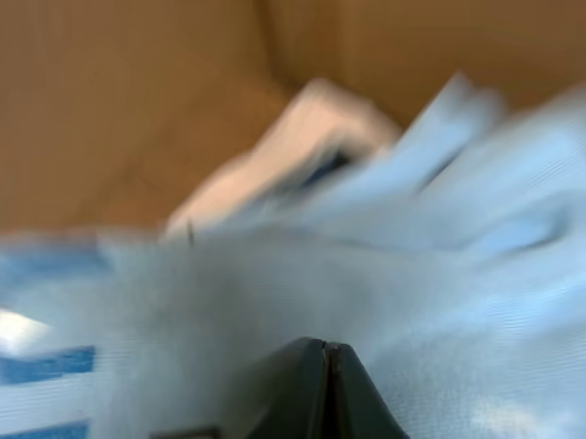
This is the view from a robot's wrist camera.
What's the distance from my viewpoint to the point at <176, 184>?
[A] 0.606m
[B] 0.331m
[B]

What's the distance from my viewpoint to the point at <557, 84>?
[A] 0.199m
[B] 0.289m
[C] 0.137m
[A]

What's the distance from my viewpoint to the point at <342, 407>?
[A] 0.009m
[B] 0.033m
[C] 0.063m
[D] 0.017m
[C]

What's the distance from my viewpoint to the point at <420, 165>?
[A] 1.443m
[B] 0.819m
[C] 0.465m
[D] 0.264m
[D]

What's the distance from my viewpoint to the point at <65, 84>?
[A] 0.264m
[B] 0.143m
[A]

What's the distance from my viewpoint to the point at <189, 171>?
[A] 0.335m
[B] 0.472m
[A]

